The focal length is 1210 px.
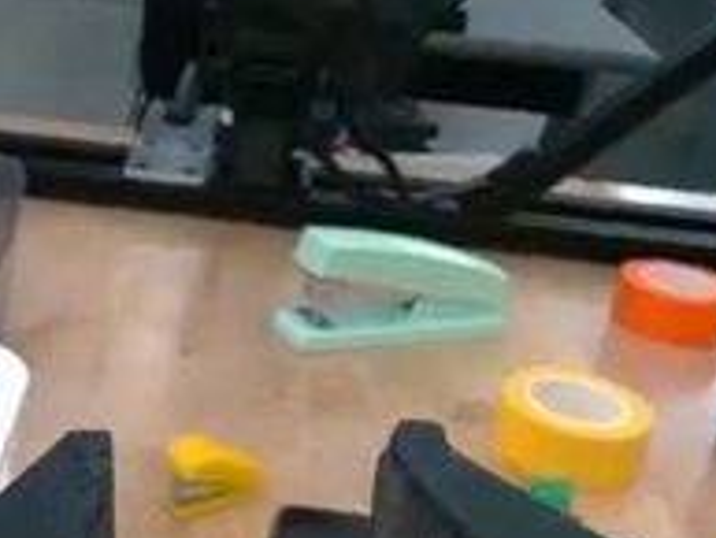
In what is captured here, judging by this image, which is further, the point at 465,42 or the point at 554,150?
the point at 465,42

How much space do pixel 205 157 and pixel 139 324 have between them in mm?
215

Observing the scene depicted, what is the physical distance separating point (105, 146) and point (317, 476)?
37.6 cm

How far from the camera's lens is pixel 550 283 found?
0.716 meters

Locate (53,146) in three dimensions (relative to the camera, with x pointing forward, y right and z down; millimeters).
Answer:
(771, -201, -81)

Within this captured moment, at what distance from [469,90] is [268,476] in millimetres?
639

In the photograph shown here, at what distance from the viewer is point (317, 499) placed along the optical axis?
46.4cm

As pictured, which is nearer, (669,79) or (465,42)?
(669,79)

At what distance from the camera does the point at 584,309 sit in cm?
68.7

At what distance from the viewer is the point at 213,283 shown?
641mm

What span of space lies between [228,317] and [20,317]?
4.11 inches

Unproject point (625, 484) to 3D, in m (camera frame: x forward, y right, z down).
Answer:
(0.512, 0.104, 0.086)

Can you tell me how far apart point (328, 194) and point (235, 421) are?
270mm

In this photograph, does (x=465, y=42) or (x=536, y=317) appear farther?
(x=465, y=42)

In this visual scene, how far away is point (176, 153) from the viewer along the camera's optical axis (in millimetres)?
779

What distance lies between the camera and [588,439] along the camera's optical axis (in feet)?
1.642

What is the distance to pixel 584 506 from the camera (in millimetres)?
494

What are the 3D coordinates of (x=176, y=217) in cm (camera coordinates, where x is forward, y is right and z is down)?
(73.0, -11.3, -3.2)

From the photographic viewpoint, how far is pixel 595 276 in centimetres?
73.9

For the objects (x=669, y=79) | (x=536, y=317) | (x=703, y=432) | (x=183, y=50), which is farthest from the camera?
(x=183, y=50)

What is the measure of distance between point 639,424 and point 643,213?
310mm

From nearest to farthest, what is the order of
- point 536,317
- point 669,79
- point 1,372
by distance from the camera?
1. point 1,372
2. point 536,317
3. point 669,79

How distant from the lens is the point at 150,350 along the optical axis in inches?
22.00
